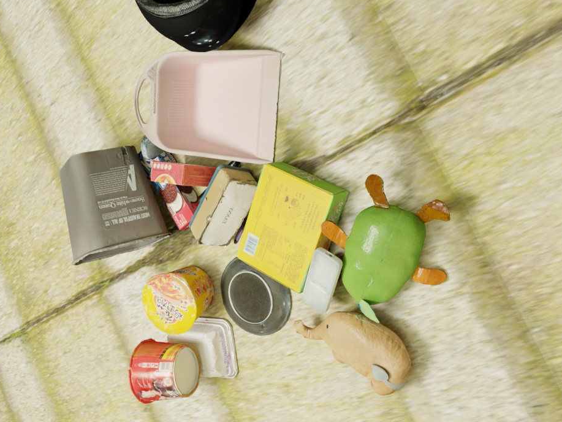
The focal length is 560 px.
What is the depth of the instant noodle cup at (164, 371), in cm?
121.6
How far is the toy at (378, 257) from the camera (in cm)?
96.8
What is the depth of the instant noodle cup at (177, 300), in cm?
124.1
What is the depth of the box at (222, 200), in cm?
115.0
